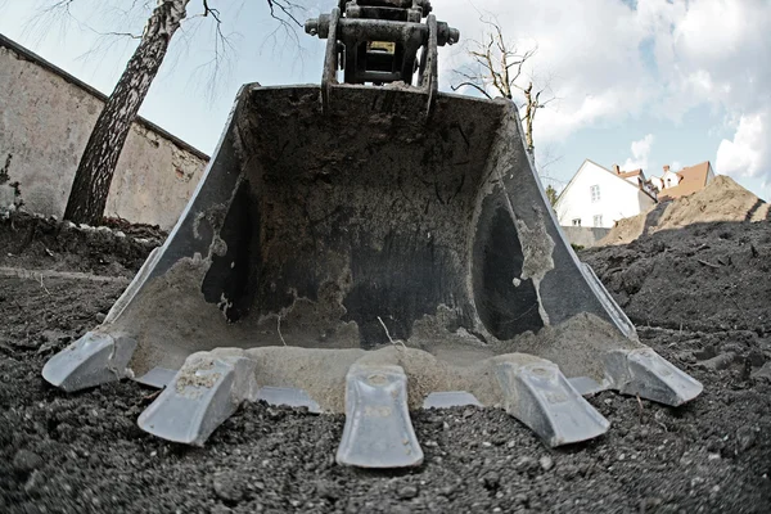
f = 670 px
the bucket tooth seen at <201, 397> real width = 10.7 cm
